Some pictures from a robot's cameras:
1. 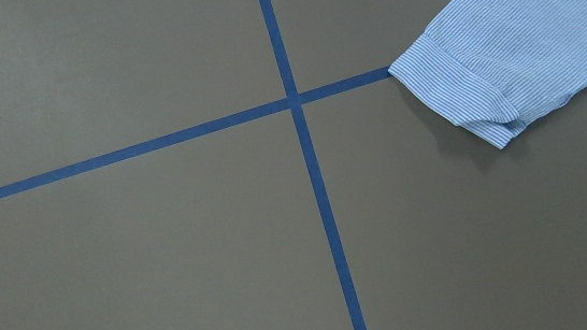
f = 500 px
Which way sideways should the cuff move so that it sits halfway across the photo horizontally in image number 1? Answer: left
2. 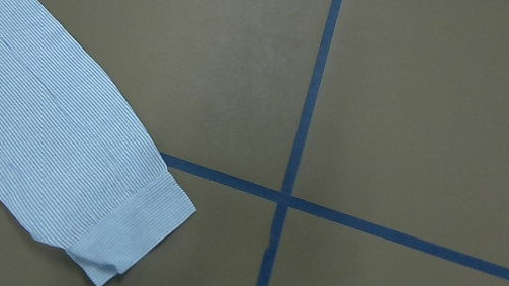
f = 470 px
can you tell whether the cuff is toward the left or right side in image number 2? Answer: left
